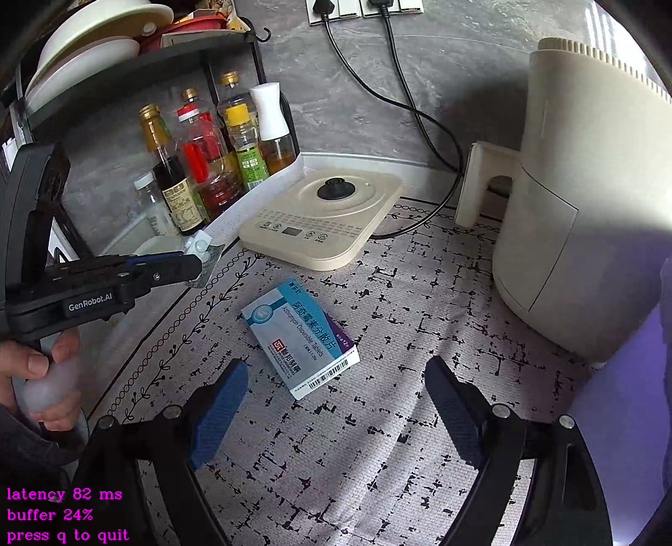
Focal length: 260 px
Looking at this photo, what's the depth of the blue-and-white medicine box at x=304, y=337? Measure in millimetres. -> 211
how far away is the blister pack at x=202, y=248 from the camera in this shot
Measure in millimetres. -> 185
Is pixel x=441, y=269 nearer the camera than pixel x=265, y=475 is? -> no
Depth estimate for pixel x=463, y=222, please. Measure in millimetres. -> 288
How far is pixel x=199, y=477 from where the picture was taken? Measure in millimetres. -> 143
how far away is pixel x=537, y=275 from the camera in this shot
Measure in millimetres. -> 169
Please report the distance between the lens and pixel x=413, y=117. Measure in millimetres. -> 328
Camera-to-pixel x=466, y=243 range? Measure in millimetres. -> 303
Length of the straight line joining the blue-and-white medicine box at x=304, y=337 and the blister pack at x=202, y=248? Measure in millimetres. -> 110
